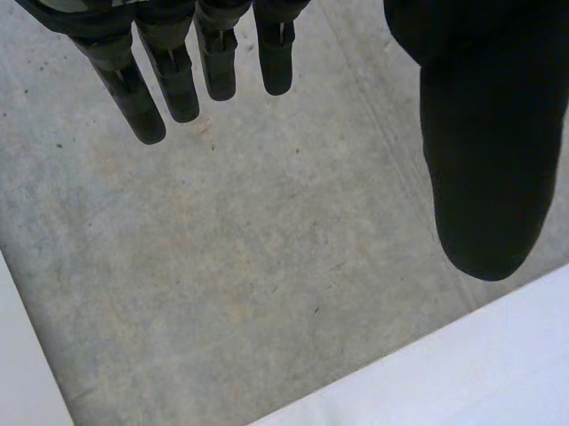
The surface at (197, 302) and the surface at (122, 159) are 230 millimetres apart.
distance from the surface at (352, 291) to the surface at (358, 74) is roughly 320 millimetres
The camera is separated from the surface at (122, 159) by 496 millimetres.
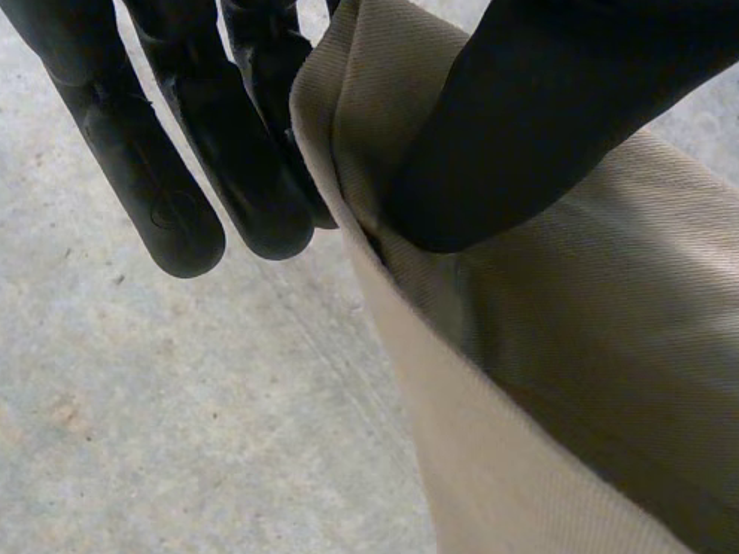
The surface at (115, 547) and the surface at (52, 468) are 97 millimetres apart.
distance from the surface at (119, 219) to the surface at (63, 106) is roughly 141 millimetres
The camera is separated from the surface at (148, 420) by 575 millimetres.
